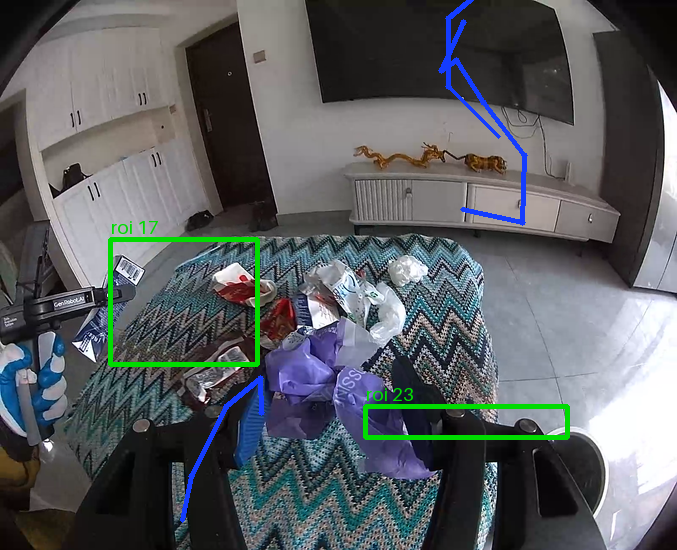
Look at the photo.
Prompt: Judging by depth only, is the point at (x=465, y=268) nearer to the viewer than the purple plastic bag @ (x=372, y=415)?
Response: no

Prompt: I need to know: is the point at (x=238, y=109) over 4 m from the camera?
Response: no

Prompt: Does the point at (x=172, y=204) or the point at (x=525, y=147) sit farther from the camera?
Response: The point at (x=172, y=204) is farther.

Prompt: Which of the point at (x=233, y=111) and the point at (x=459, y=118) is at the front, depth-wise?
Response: The point at (x=459, y=118), I think.

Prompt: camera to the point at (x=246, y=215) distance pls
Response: The point at (x=246, y=215) sits about 2.20 m away.

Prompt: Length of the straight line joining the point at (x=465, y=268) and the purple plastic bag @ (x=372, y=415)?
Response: 0.37 m

